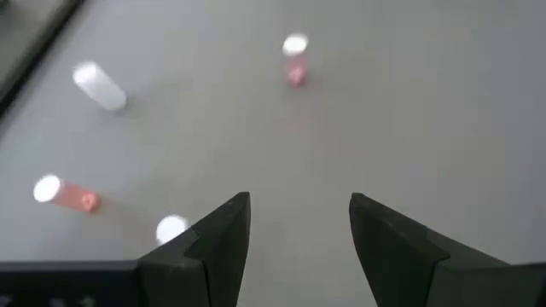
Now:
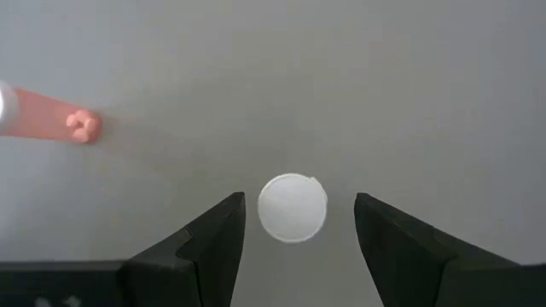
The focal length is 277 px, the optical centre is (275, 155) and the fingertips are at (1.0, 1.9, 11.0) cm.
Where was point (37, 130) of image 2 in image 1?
[67, 202]
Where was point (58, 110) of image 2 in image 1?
[80, 192]
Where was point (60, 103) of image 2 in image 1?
[82, 188]
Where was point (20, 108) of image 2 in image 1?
[65, 189]
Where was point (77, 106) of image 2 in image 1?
[88, 190]
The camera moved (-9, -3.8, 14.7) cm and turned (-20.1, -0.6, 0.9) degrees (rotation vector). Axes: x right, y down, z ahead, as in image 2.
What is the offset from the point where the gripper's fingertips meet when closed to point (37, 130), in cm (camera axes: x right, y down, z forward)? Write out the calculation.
In image 1: (67, 202)
Lens distortion: small
Without the rotation = (67, 202) rotated by (20.1, 0.6, -0.9) degrees = (71, 107)
Shift in x = 71 - 37 = 34 px
Pixels from centre = 71 - 275 = -204 px
Depth = (focal length × move right - pixels from centre × move ahead) / shift = (277 × (-9) - (-204) × 14.7) / 34 = (-2493 - (-2998.8)) / 34 = 505.8 / 34 = 14.9 cm
Right of the camera = (x - centre x) × depth / focal length = (37 - 275) × 14.9 / 277 = -12.8 cm
Down from the camera = (y - centre y) × depth / focal length = (130 - 155) × 14.9 / 277 = -1.3 cm
From the fingertips = (right, down, depth) - fingertips = (-12.8, -1.3, 14.9) - (1.0, 1.9, 11.0) = (-13.8, -3.2, 3.9) cm
Would closing now pinch that exact spot? no
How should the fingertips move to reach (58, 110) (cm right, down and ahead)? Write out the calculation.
In image 1: (80, 192)
Lens distortion: small, but the shift is too small to rely on once the turn is undone
Depth by eye ≈ 16.2 cm
Right of the camera ≈ -12.9 cm
Down from the camera ≈ -2.7 cm
From the fingertips = (right, down, depth) - fingertips = (-12.9, -2.7, 16.2) - (1.0, 1.9, 11.0) = (-13.9, -4.6, 5.2) cm
Would closing now pinch that exact spot? no
